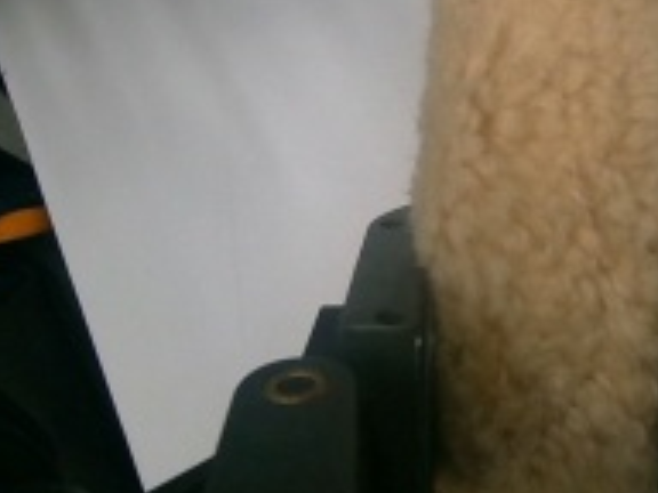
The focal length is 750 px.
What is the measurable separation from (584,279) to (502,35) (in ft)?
0.096

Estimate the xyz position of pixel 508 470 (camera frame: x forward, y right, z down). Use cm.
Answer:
(8.1, 2.0, 2.5)

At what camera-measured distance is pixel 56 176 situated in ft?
0.963

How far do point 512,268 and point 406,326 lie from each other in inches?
0.57

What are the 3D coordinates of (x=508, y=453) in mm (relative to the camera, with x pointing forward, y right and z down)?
(81, 20, 23)

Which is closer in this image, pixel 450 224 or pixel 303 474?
pixel 303 474

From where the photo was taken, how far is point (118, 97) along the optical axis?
28.6 centimetres

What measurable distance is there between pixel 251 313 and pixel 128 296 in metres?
0.050

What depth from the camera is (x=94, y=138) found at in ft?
0.943

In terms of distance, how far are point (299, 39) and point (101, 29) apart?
8.9 cm

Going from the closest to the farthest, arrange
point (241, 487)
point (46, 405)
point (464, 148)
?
point (241, 487), point (464, 148), point (46, 405)

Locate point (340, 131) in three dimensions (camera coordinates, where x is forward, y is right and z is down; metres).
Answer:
(0.236, 0.005, -0.036)

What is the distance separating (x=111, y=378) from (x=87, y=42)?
127 mm

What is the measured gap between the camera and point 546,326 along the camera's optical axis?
3.10 inches

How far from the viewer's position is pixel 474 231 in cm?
8.2

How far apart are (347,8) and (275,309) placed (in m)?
0.100

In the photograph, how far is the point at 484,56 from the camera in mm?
83

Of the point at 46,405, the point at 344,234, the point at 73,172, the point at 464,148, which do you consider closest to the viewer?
the point at 464,148

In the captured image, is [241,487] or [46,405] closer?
[241,487]

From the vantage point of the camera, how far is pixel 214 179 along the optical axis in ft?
0.846

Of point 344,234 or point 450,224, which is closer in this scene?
point 450,224

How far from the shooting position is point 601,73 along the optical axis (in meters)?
0.080

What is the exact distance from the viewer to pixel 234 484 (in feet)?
0.198
